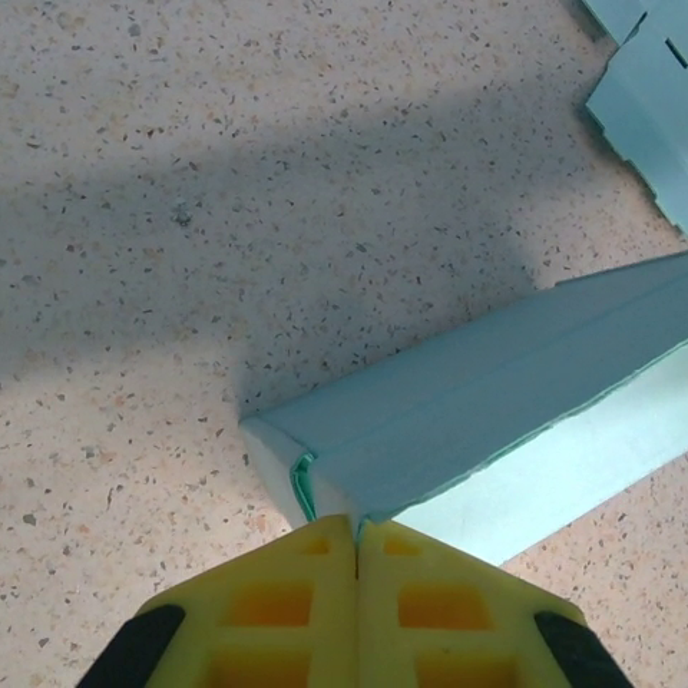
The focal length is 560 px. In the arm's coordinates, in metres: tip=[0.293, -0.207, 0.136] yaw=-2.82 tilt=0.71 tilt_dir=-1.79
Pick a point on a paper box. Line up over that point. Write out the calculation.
Paper box: pixel (558, 404)
Going straight down, the gripper lands at: (226, 473)
Error right in the image: about 0.045 m
Error up in the image: about 0.024 m
Image right, in the arm's axes = (cos(yaw), sin(yaw)) = (cos(-2.82), sin(-2.82)) = (-0.949, -0.316)
Image up, in the arm's axes = (-sin(yaw), cos(yaw)) = (0.316, -0.949)
Move = error right * image right + error up * image up = 0.045 * (-0.949, -0.316) + 0.024 * (0.316, -0.949) = (-0.035, -0.037) m
New position = tip + move = (0.293, -0.207) + (-0.035, -0.037) = (0.258, -0.244) m
Distance to move = sqrt((-0.035)^2 + (-0.037)^2) = 0.051 m
Already lined up (within 0.02 m)? 0.051 >= 0.02, so no
